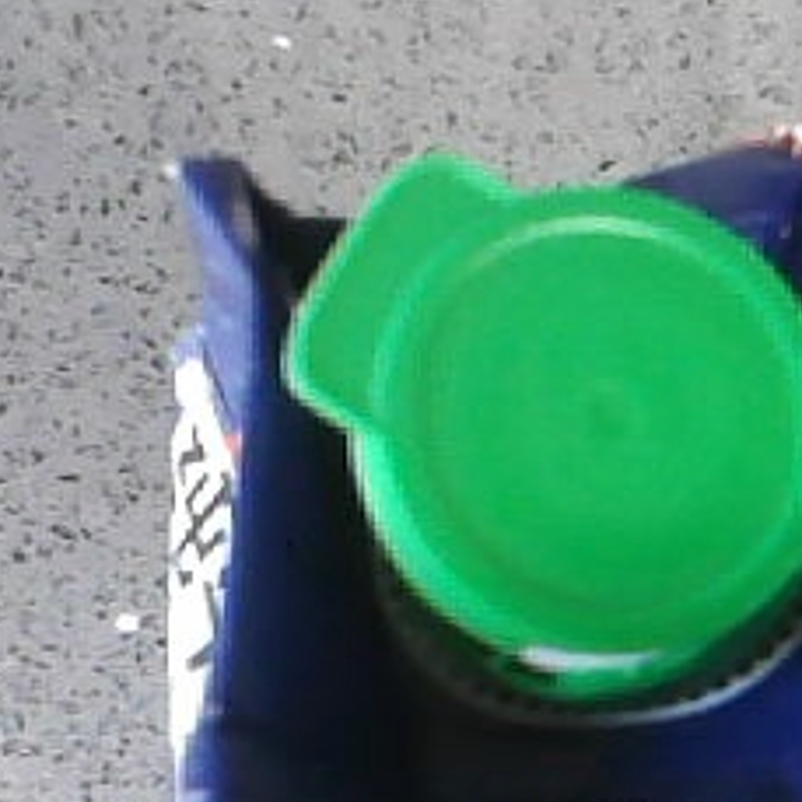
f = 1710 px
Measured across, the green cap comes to four centimetres.
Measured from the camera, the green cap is eleven centimetres away.
